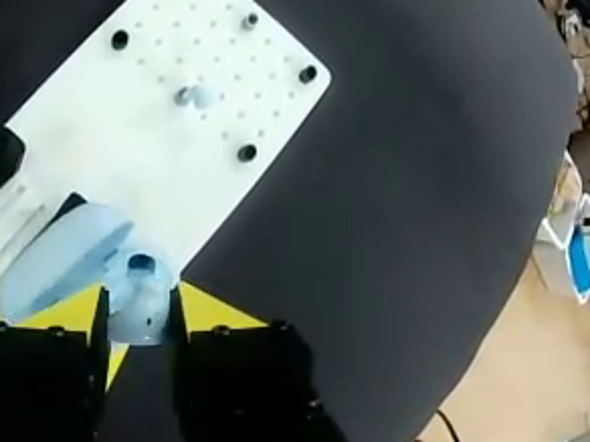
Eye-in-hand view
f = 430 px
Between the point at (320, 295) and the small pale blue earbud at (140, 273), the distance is 25 cm.
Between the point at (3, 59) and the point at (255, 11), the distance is 20 cm.
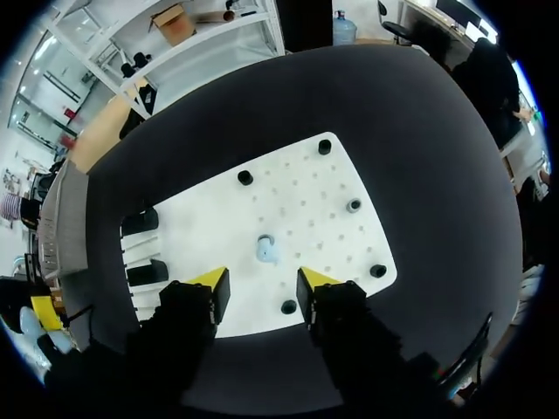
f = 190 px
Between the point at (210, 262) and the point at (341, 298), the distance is 13 cm.
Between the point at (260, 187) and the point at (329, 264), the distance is 9 cm.
